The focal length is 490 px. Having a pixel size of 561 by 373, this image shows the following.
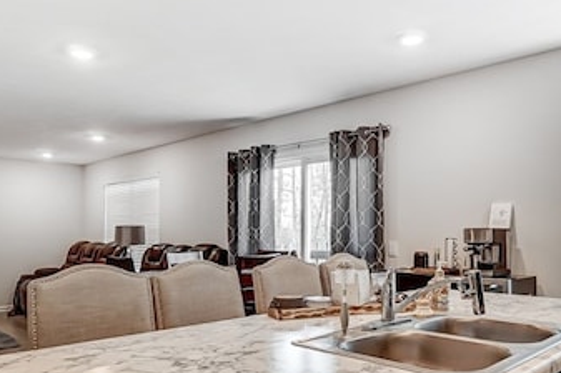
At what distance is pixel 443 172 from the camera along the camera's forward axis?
3.84 metres

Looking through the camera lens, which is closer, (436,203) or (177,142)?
(436,203)

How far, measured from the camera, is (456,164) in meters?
3.77

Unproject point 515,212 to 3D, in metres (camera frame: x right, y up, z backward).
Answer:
(1.67, -0.19, -3.40)

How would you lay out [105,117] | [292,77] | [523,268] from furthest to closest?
[105,117] > [292,77] > [523,268]

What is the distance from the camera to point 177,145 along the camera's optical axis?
22.2ft

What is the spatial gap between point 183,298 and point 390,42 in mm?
2205

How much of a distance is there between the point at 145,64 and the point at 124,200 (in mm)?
4384

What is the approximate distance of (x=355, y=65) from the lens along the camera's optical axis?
3.78m

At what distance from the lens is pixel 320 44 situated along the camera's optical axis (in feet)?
11.2

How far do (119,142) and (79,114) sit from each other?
1.52 metres

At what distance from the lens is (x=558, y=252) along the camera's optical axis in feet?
10.4

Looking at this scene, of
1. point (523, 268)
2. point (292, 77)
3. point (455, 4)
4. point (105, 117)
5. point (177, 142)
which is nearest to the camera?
point (455, 4)

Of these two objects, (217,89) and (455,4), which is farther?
(217,89)

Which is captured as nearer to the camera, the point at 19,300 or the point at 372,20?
the point at 372,20

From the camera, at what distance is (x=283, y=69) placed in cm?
391

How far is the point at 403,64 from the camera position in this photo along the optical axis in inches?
146

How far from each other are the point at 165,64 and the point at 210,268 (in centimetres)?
214

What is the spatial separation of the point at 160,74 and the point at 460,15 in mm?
2304

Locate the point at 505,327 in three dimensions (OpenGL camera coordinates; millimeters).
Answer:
(827, -517, -1717)

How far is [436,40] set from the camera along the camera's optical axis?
10.7 feet

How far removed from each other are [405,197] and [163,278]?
100 inches

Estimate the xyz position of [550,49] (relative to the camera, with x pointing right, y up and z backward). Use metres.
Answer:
(1.82, 0.91, -3.35)
